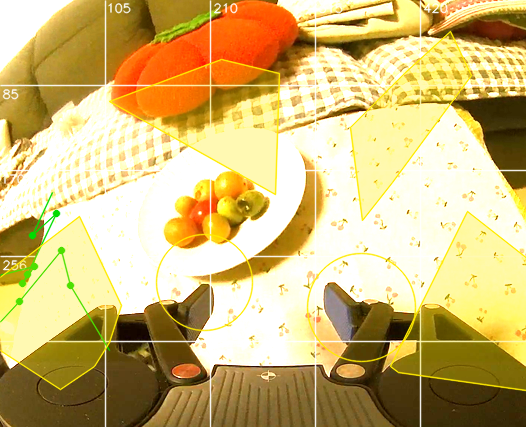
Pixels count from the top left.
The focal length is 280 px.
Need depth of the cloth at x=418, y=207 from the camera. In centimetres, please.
Close to 26.9 centimetres.
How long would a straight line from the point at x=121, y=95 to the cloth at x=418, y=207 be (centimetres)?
That's roughly 47.5 centimetres.
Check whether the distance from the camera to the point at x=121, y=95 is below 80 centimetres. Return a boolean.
true
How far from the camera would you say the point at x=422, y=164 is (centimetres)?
Close to 29.6 centimetres.
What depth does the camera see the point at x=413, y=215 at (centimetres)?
Looks like 26.6 centimetres.
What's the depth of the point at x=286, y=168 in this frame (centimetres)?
About 32.0 centimetres.
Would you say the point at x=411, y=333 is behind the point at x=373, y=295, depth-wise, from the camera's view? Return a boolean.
false
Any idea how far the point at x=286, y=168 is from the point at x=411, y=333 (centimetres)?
I'd say 26.2 centimetres.
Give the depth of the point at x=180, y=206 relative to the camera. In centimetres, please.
33.3 centimetres, roughly.
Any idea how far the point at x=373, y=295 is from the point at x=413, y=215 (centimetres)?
About 10.0 centimetres apart.
